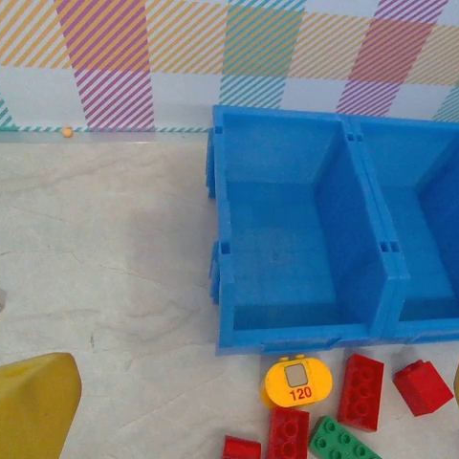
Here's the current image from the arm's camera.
If only the right half of the picture were kept, would the green lego at (x=331, y=442) be cropped out? Answer in JSON. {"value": "no"}
Should someone who says the green lego at (x=331, y=442) appears right of the gripper in the wrist camera view be corrected? Answer in JSON. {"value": "no"}
